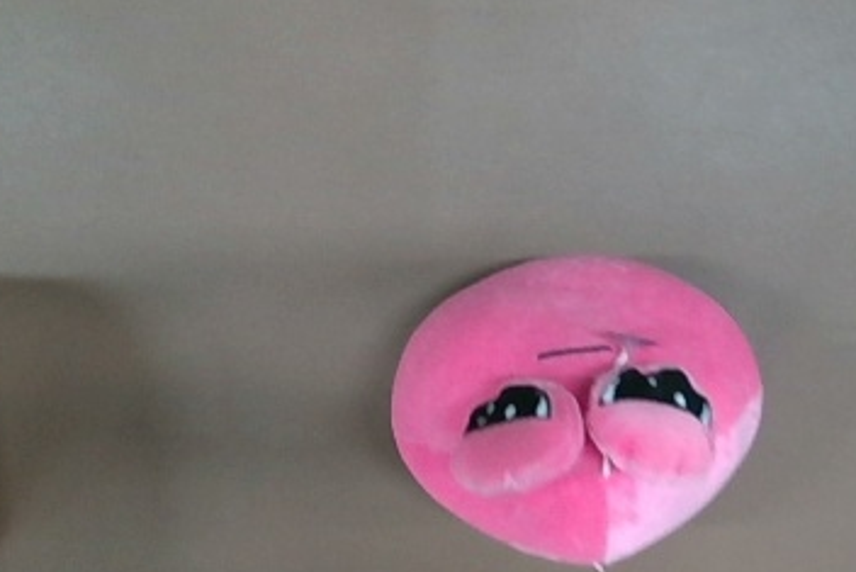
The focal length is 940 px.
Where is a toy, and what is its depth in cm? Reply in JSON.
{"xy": [577, 402], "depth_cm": 40.5}
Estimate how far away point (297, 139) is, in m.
0.541
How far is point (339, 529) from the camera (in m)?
0.579
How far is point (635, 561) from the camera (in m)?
0.578
